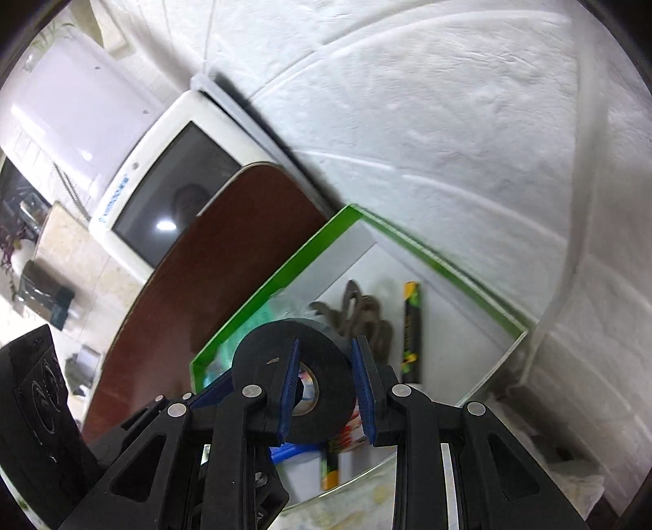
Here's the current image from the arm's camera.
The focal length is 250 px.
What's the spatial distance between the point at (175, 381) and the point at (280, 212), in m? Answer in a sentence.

The straight-line distance between the point at (175, 381) and the point at (280, 212) is 0.277 m.

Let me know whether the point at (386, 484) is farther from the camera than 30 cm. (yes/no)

No.

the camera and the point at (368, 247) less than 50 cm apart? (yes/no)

Yes.

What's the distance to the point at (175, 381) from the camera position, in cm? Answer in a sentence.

The distance from the camera to the point at (175, 381) is 29.2 cm.

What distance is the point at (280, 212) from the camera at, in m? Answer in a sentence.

The estimated depth of the point at (280, 212) from the camera is 0.247 m.

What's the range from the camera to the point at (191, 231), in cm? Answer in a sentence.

In this image, the depth of the point at (191, 231) is roughly 21.7 cm.

